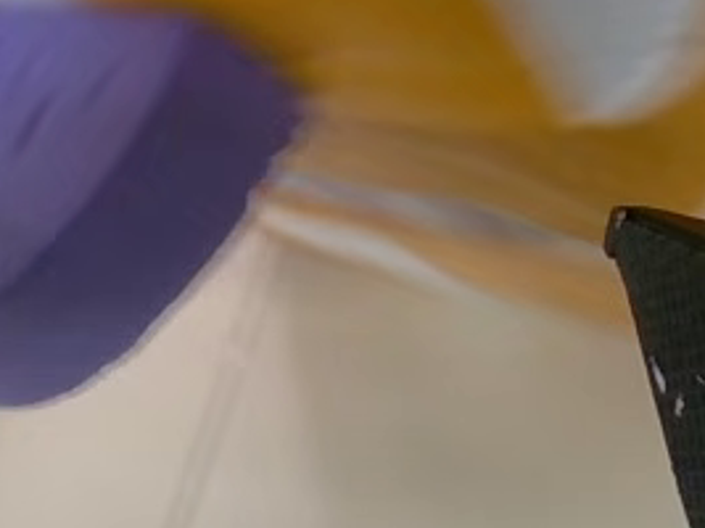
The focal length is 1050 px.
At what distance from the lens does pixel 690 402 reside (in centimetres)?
9.7

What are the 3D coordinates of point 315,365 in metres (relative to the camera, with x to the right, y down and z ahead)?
(-0.010, 0.026, 0.278)

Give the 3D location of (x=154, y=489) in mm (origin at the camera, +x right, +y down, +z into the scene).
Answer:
(-56, 63, 295)

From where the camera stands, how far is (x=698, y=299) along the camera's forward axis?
94mm

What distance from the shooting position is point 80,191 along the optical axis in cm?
9.9

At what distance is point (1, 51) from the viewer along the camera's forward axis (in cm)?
11.1

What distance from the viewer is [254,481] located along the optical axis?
0.279 metres

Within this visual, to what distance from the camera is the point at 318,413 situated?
0.898ft

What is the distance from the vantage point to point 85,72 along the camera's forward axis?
10.1 centimetres

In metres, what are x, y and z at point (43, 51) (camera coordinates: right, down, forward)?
(-0.032, -0.022, 0.106)

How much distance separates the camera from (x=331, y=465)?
268mm

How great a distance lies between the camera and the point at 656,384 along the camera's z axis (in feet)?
0.338
